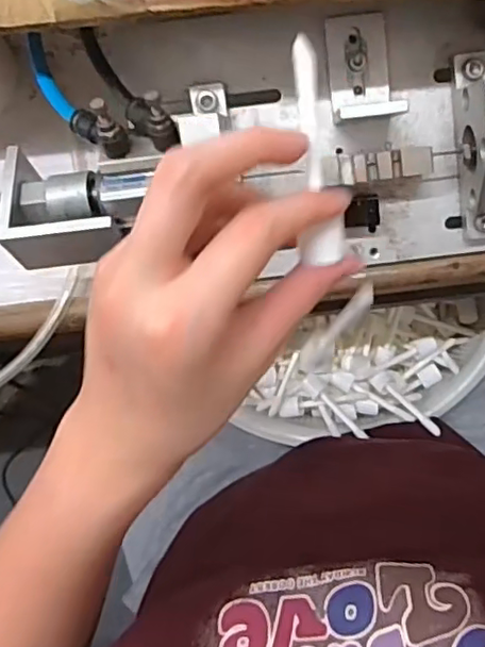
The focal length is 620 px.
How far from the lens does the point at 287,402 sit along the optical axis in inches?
23.04

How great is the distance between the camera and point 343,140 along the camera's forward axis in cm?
37.2

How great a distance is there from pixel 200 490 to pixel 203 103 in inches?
12.66

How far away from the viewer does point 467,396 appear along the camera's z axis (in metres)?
0.55

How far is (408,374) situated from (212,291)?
0.43 metres

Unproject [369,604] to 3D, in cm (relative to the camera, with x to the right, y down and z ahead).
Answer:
(5.3, 11.5, 26.4)

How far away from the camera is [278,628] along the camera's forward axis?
26.7cm

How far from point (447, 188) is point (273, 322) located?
20.5cm

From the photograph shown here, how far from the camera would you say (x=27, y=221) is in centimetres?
35.4

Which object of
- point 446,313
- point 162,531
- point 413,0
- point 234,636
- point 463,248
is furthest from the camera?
point 446,313

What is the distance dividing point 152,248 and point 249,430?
1.282ft

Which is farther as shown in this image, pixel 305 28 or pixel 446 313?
pixel 446 313

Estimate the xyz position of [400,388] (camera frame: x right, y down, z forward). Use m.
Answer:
(0.147, 0.060, 0.572)

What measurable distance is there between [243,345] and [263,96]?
0.678 feet

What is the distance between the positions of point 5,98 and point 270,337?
0.996 ft

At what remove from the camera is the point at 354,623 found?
26.2 cm

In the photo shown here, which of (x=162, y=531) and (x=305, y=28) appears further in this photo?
(x=162, y=531)

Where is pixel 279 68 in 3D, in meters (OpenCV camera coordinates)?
(0.022, -0.154, 0.363)

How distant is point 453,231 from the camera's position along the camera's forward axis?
15.04 inches

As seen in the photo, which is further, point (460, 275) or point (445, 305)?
point (445, 305)

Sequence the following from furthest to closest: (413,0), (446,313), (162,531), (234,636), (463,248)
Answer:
(446,313) > (162,531) > (463,248) > (413,0) > (234,636)

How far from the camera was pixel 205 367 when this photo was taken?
0.693ft

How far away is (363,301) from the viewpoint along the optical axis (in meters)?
0.39
